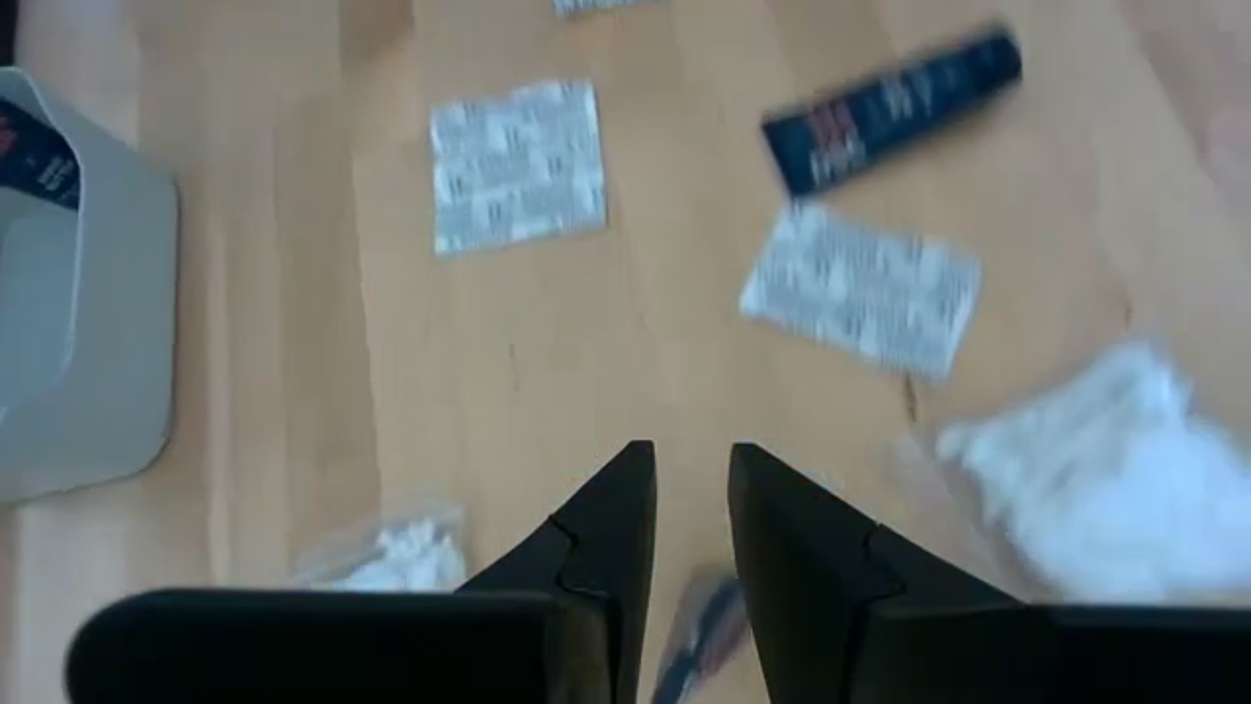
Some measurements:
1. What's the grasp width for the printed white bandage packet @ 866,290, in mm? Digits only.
53
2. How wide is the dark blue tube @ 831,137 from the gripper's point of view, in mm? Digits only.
32
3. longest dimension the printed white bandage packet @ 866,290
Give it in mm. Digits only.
89
